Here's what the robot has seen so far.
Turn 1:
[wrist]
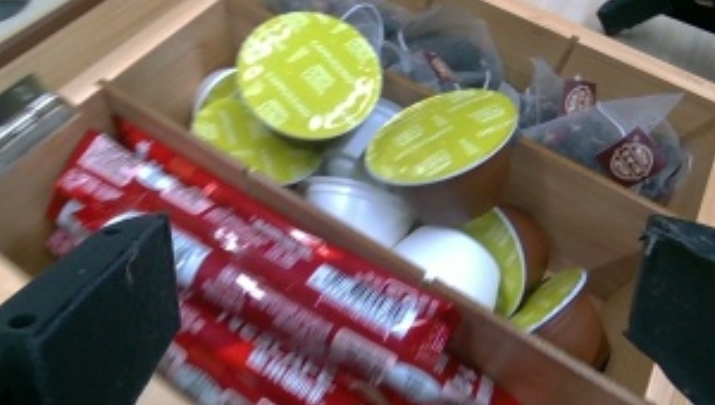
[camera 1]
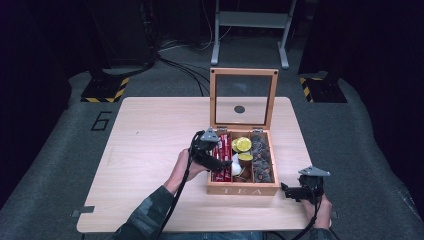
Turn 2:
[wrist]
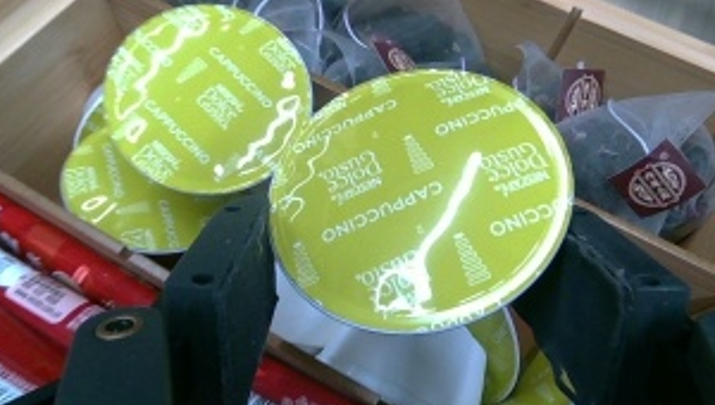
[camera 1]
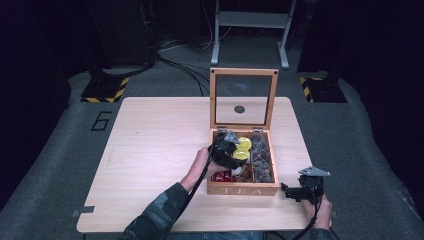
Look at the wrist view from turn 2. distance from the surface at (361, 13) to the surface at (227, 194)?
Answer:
3.5 inches.
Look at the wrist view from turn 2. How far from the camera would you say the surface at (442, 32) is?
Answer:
7.2 inches.
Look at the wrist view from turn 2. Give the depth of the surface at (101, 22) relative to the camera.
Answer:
6.9 inches.
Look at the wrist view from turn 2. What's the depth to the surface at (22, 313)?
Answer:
4.8 inches.
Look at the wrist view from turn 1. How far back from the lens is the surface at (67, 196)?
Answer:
7.2 inches.
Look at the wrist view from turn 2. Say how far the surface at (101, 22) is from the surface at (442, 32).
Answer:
4.6 inches.
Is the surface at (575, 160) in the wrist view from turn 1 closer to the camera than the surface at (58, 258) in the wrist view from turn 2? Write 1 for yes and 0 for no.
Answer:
0
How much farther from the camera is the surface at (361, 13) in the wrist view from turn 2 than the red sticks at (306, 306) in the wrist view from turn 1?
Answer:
1.5 inches.
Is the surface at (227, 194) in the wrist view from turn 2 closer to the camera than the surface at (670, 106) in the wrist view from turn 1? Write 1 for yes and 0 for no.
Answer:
1
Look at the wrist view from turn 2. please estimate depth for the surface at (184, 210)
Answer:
5.9 inches.
